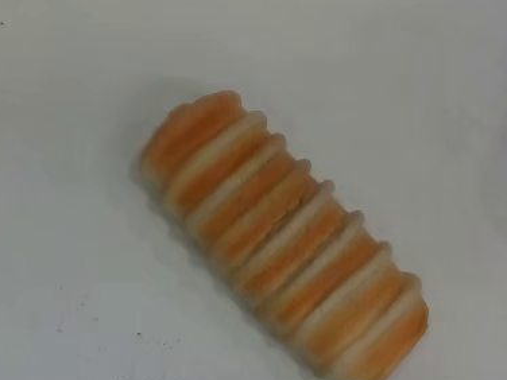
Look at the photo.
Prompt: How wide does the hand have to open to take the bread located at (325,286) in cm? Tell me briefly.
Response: The bread located at (325,286) measures 5.2 centimetres across.

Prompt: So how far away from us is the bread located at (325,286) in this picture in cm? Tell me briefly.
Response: The bread located at (325,286) appears at a camera distance of 31.4 centimetres.

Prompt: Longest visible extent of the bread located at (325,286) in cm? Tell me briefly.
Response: The longest visible dimension of the bread located at (325,286) is 13.1 centimetres.

